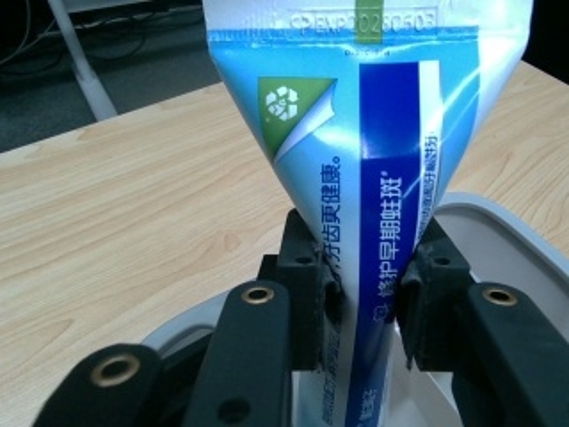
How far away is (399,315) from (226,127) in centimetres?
29.4

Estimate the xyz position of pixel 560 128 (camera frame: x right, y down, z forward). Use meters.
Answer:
(0.274, -0.084, 0.358)

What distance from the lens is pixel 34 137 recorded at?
1308mm

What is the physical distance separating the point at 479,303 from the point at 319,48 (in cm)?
5.5

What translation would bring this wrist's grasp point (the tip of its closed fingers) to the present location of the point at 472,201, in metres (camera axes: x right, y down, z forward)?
(0.055, -0.012, 0.036)

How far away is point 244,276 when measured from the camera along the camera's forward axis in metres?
0.256

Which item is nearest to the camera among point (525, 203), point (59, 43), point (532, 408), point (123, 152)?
point (532, 408)

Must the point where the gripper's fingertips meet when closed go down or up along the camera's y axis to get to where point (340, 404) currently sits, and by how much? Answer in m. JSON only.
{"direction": "down", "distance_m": 0.040}

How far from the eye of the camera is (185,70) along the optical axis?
1.571 metres

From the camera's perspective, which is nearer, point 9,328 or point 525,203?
point 9,328

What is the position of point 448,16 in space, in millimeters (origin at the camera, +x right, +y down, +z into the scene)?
(31, -37, 70)

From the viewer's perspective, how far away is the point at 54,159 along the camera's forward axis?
12.73 inches

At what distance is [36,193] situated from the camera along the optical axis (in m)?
0.301

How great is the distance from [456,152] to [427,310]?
0.033m

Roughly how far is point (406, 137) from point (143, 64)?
1.720 m

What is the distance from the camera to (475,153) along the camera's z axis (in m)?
0.333

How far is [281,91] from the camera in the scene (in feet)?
0.245

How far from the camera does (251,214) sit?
28.9 centimetres

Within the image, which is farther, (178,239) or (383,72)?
(178,239)

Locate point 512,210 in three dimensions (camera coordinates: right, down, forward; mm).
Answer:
(182, -2, 291)

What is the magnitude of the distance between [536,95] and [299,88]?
431 millimetres

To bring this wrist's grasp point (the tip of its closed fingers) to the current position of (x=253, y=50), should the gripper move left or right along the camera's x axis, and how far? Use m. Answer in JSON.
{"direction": "left", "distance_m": 0.026}

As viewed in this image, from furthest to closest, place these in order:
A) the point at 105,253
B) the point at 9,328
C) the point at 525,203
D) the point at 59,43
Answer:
1. the point at 59,43
2. the point at 525,203
3. the point at 105,253
4. the point at 9,328

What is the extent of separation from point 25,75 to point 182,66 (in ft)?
1.847

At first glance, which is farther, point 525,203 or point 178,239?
point 525,203

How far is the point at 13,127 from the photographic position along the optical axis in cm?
133.9

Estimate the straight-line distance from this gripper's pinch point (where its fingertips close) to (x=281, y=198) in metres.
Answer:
0.189
